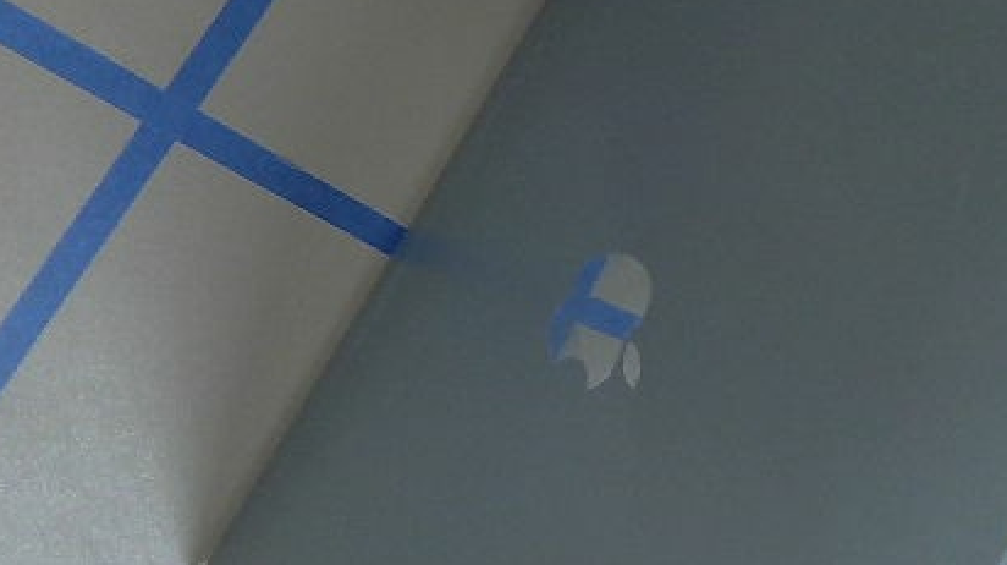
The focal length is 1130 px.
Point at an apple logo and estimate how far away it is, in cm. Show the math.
Location: (595, 326)
Edge pixels: (590, 390), (608, 256)
Size in the image = sqrt((608 - 590)^2 + (390 - 256)^2) = 135 px
Actual size ≈ 3.2 cm
Depth = focal length * actual size / size in the image = 1130 * 3.2 / 135 = 26.8 cm
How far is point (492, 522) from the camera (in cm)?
26.0
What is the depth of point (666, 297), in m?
0.251
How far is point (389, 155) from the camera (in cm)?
33.7
